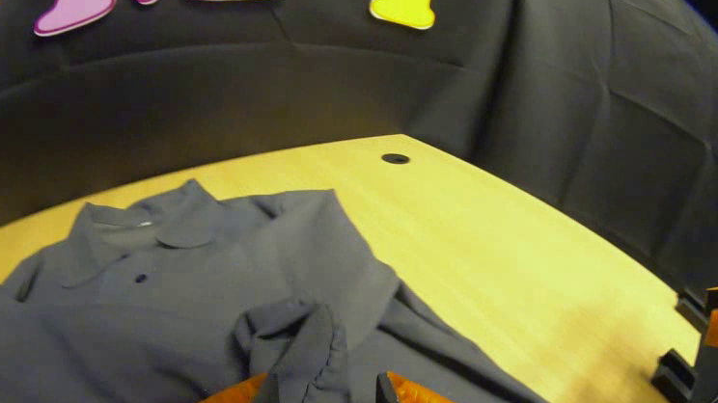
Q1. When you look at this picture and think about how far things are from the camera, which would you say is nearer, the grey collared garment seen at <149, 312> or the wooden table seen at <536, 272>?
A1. The grey collared garment

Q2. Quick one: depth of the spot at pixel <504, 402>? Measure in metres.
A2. 0.151 metres

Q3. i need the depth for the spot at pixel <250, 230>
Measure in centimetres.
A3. 30.9 centimetres

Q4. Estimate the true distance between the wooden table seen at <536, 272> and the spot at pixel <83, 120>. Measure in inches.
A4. 24.8 inches

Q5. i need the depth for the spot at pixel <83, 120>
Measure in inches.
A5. 11.7 inches

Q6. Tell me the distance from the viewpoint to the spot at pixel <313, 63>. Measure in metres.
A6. 0.464 metres

